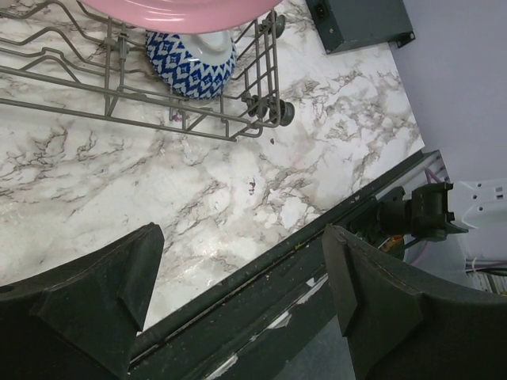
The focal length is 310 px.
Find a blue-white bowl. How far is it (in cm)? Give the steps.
Position in the image: (196, 63)
Opposite edges: (153, 65), (235, 65)
Size in pixels = 235 - 153 = 82 px
Physical size ≈ 9.8 cm
Distance = focal length · physical size / size in pixels = 310 · 9.8 / 82 = 37.0 cm
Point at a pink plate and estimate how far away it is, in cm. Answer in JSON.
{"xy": [169, 16], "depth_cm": 24.8}
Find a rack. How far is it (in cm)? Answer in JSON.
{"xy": [250, 106], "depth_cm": 39.9}
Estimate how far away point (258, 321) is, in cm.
41.1
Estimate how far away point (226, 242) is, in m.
0.402
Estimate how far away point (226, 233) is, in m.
0.404
